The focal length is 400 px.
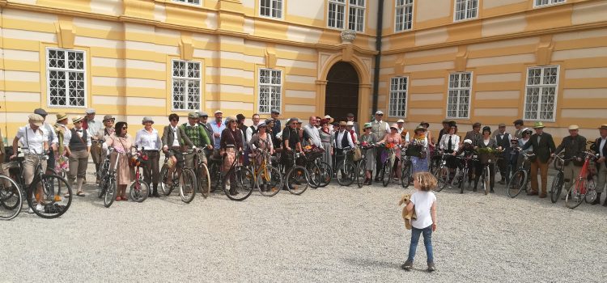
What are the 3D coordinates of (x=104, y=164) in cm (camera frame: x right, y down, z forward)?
(-376, 44, 761)

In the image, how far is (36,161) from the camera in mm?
6719

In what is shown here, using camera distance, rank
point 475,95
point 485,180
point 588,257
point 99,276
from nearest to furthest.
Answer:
point 99,276 < point 588,257 < point 485,180 < point 475,95

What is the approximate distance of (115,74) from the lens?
43.3 feet

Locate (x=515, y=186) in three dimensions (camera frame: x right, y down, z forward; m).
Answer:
(4.98, 1.06, 9.46)

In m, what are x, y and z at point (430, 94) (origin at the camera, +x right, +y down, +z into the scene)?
(5.24, -1.96, 16.61)

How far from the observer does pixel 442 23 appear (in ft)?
52.5

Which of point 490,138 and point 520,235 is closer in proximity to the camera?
point 520,235

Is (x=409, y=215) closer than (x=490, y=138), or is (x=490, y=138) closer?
(x=409, y=215)

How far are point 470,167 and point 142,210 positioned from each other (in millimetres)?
7497

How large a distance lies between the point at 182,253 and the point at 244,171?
330cm

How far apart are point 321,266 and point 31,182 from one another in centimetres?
518

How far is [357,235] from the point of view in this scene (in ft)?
19.5

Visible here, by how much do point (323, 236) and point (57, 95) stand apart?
1066 centimetres

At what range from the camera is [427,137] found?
10.8 metres

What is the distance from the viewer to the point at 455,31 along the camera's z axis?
1555cm

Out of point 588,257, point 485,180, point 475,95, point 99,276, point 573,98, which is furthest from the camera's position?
point 475,95

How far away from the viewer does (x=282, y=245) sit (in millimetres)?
5398

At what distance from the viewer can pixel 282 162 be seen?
9.23 m

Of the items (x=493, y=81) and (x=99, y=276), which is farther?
(x=493, y=81)

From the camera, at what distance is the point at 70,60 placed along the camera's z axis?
493 inches

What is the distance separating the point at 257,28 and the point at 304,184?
8.73 meters

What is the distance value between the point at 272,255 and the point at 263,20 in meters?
12.5
